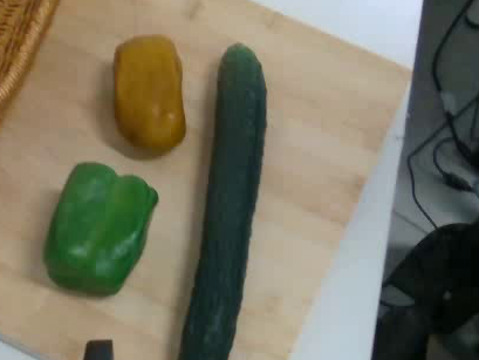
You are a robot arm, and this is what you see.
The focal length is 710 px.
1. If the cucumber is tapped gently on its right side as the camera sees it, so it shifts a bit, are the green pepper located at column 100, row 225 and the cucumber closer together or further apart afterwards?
closer together
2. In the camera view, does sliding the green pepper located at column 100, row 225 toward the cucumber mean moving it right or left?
right
